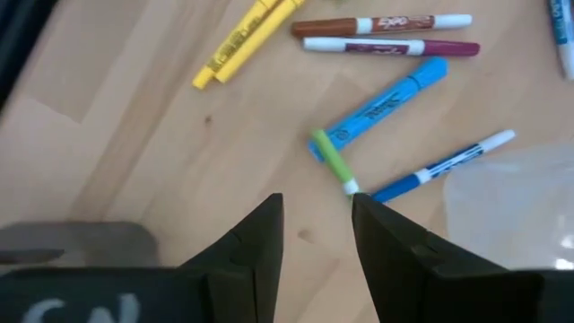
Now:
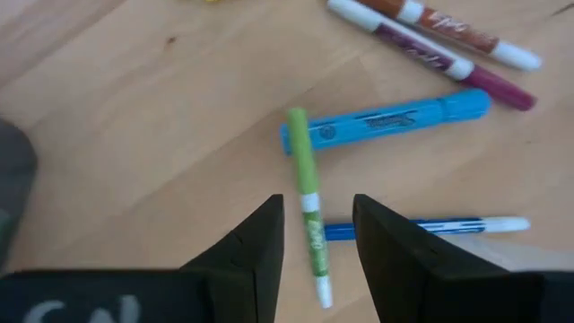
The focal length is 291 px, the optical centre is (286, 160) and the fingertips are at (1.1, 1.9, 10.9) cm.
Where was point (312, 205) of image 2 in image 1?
[351, 188]
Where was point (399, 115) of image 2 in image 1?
[387, 100]
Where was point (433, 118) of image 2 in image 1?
[412, 92]
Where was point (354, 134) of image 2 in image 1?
[362, 127]
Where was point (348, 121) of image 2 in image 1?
[353, 121]
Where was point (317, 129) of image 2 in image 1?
[334, 136]
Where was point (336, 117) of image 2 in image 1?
[343, 121]
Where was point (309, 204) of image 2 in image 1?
[349, 188]
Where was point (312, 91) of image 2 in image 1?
[318, 110]
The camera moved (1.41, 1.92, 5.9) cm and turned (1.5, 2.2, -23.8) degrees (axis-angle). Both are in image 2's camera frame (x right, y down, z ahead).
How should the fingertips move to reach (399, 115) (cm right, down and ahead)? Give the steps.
Match in image 1: (387, 100)
Lens distortion: small
Without the rotation = (387, 100) rotated by (-1.5, -2.2, 23.8) degrees = (388, 151)
Parallax in y = 151 − 115 = 36 px
Pixels from centre = 151 − 160 = -9 px
Depth = (focal length × move down − pixels from centre × move ahead) / parallax = (291 × 1.92 − (-9) × 5.9) / 36 = (558.72 − (-53.1)) / 36 = 611.82 / 36 = 17.0 cm
Right of the camera = (x − centre x) × depth / focal length = (399 − 286) × 17.0 / 291 = 6.6 cm
Down from the camera = (y − centre y) × depth / focal length = (115 − 160) × 17.0 / 291 = -2.6 cm
From the fingertips = (right, down, depth) − fingertips = (6.6, -2.6, 17.0) − (1.1, 1.9, 10.9) = (5.5, -4.5, 6.1) cm
Is that point where the fingertips would close? no
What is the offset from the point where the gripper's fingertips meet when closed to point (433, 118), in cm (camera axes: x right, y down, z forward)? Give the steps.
Match in image 1: (412, 92)
Lens distortion: small
Without the rotation = (412, 92) rotated by (-1.5, -2.2, 23.8) degrees = (414, 154)
Parallax in y = 154 − 118 = 36 px
Pixels from centre = 154 − 160 = -6 px
Depth = (focal length × move down − pixels from centre × move ahead) / parallax = (291 × 1.92 − (-6) × 5.9) / 36 = (558.72 − (-35.4)) / 36 = 594.12 / 36 = 16.5 cm
Right of the camera = (x − centre x) × depth / focal length = (433 − 286) × 16.5 / 291 = 8.3 cm
Down from the camera = (y − centre y) × depth / focal length = (118 − 160) × 16.5 / 291 = -2.4 cm
From the fingertips = (right, down, depth) − fingertips = (8.3, -2.4, 16.5) − (1.1, 1.9, 10.9) = (7.2, -4.3, 5.6) cm
Is that point where the fingertips would close? no
